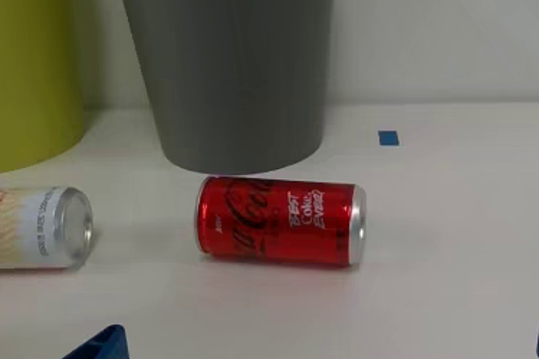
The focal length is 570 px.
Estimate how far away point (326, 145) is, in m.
0.552
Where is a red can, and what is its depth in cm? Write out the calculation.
Position in the image: (279, 221)
Endpoints: (196, 217), (362, 227)
Span in pixels = √((362 - 196)² + (227 - 217)²) = 166 px
Physical span ≈ 10.6 cm
Distance from the camera = focal length · physical span / span in pixels = 570 · 10.6 / 166 = 36.4 cm
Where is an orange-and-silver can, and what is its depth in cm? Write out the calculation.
Position in the image: (40, 227)
Endpoints: (41, 190), (43, 270)
Span in pixels = √((43 - 41)² + (270 - 190)²) = 80 px
Physical span ≈ 5.1 cm
Distance from the camera = focal length · physical span / span in pixels = 570 · 5.1 / 80 = 36.3 cm
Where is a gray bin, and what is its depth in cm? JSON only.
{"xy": [233, 20], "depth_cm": 42.7}
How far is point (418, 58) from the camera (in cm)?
64.0
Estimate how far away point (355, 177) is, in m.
0.490
